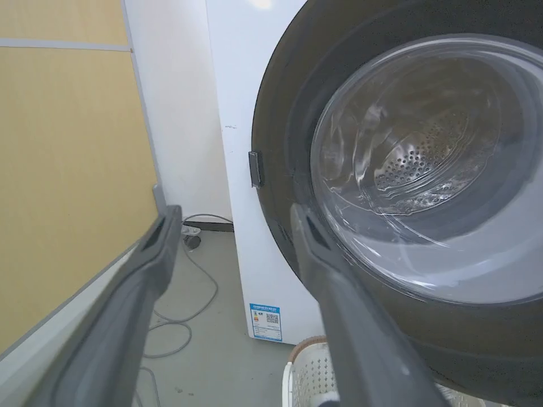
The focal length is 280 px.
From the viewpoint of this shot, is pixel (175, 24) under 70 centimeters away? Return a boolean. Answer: False
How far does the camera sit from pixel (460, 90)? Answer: 41.0 centimeters.
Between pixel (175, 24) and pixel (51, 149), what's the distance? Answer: 59.7 centimeters.
